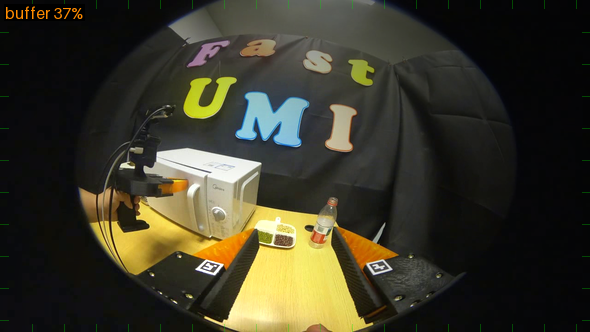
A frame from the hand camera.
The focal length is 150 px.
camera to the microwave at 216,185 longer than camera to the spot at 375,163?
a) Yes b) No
b)
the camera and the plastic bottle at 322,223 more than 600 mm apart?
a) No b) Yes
a)
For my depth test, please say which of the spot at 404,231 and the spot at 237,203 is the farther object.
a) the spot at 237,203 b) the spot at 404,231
b)
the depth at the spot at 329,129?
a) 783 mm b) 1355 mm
a)
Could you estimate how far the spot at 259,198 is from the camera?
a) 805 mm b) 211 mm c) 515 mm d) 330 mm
a)
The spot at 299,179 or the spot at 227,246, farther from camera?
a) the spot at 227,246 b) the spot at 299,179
b)
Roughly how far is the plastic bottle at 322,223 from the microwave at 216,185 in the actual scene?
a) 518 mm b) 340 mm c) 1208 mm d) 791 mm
b)
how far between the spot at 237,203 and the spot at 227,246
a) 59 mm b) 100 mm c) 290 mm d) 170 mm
c)
